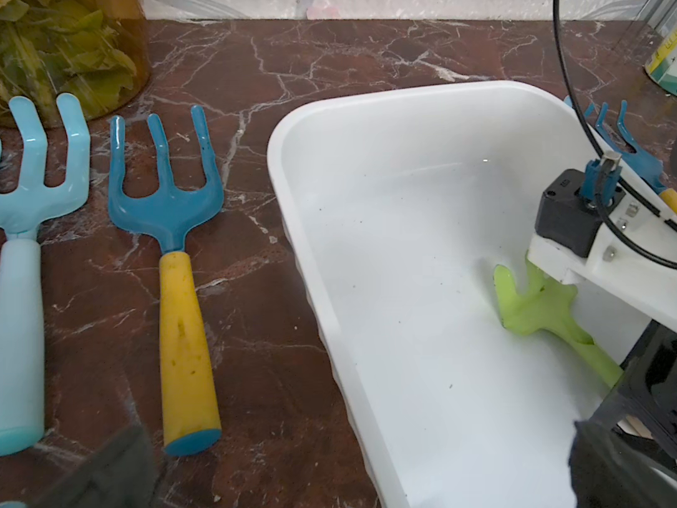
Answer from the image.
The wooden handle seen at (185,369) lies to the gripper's left.
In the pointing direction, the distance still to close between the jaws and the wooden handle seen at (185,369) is 3 in.
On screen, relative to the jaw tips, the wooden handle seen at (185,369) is higher.
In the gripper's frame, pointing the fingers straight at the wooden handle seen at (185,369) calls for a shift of 3 in to the left and 3 in down.
